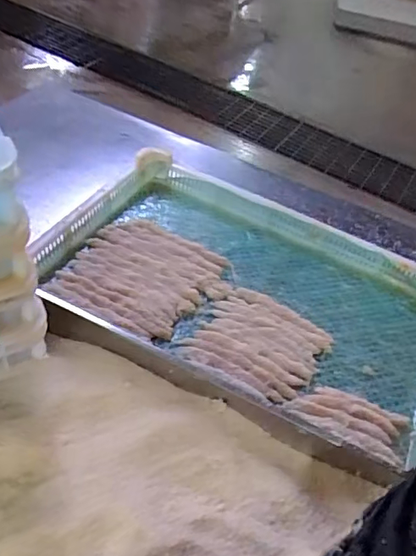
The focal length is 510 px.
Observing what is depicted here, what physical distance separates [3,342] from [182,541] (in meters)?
0.263

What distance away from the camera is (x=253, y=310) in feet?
2.394

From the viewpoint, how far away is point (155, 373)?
1.955 ft

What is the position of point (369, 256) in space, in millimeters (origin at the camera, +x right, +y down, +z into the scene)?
(267, -35, 840)

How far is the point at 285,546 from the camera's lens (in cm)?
49.1

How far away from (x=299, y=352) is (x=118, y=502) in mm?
305

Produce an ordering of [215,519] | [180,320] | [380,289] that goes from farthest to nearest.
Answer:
1. [380,289]
2. [180,320]
3. [215,519]

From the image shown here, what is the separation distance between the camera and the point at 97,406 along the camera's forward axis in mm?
571

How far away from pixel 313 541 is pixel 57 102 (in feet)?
3.324

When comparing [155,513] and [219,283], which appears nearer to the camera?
[155,513]

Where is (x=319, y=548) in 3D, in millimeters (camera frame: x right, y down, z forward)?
(111, 267, 491)

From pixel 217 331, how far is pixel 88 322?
175mm

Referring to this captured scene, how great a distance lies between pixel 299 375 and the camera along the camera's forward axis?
2.169 ft

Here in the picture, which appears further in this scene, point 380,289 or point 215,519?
point 380,289

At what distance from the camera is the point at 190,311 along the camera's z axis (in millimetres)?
721

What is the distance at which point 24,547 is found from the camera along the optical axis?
0.468 meters

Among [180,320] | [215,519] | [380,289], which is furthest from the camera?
[380,289]

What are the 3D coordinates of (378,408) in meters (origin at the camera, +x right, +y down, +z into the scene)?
(0.217, 0.167, 0.641)

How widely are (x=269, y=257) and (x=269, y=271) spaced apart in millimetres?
40

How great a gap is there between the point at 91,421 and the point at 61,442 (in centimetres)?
3.8

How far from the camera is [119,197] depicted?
88.4cm

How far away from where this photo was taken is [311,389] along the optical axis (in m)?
0.654

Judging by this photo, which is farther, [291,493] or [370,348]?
[370,348]
